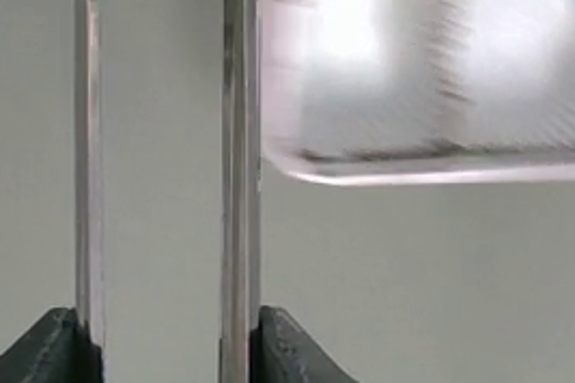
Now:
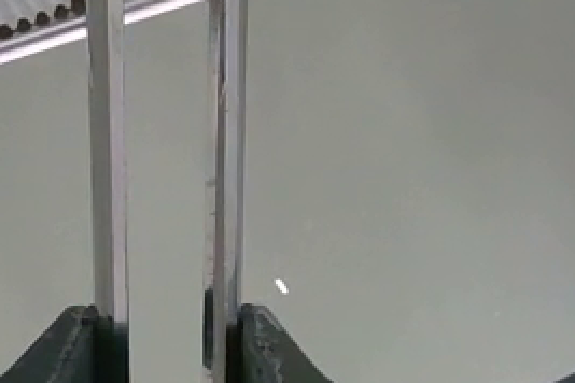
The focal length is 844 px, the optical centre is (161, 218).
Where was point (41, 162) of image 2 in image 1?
[331, 250]
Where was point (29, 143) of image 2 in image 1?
[328, 233]
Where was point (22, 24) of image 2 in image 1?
[402, 154]
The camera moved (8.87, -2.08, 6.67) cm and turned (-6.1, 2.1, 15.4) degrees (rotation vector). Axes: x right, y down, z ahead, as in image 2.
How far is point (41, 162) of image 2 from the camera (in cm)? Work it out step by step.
In image 1: (331, 250)
Lens distortion: small
Without the rotation = (331, 250) rotated by (6.1, -2.1, -15.4) degrees = (290, 119)
Disparity in x = 290 - 41 = 249 px
Pixels from centre = 290 - 161 = 129 px
Depth = (focal length * move right - pixels from centre * move ahead) / disparity = (844 * 8.87 - 129 * 6.67) / 249 = (7486.28 - 860.43) / 249 = 6625.85 / 249 = 26.6 cm
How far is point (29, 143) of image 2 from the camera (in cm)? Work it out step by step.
In image 1: (328, 233)
Lens distortion: small
Without the rotation = (328, 233) rotated by (6.1, -2.1, -15.4) degrees = (283, 103)
Disparity in x = 283 - 29 = 254 px
Pixels from centre = 283 - 161 = 122 px
Depth = (focal length * move right - pixels from centre * move ahead) / disparity = (844 * 8.87 - 122 * 6.67) / 254 = (7486.28 - 813.74) / 254 = 6672.54 / 254 = 26.3 cm
